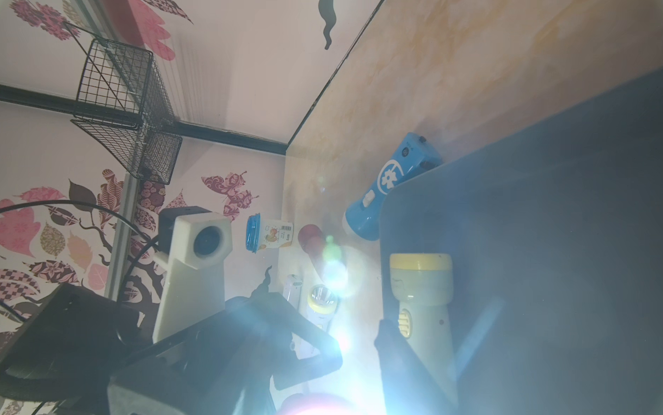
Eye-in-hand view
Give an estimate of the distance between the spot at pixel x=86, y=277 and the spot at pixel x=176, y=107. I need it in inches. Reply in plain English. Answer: Close to 19.7 inches.
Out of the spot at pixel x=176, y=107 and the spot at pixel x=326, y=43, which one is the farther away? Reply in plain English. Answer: That's the spot at pixel x=176, y=107.
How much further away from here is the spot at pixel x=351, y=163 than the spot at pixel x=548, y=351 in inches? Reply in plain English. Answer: The spot at pixel x=351, y=163 is 9.5 inches farther back.
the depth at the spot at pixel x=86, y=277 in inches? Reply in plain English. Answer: Depth: 24.9 inches.
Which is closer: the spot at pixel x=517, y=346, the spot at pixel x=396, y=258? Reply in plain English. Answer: The spot at pixel x=517, y=346 is closest.
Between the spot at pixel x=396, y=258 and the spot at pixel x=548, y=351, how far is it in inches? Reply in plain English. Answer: Straight line: 3.8 inches.
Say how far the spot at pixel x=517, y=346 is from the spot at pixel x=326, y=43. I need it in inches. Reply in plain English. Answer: 19.5 inches or so.
